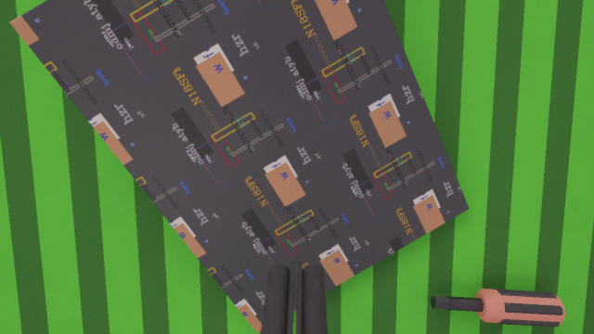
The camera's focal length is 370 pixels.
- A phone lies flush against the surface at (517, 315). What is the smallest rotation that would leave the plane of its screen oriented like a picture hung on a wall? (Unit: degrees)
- 81 degrees
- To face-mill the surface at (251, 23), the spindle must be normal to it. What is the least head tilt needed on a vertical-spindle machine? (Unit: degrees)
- 12 degrees
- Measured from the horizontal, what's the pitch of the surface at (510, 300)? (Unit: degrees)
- 54 degrees
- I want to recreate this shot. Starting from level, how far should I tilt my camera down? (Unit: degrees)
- 82 degrees
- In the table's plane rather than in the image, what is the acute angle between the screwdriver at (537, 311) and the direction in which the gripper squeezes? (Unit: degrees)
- 4 degrees
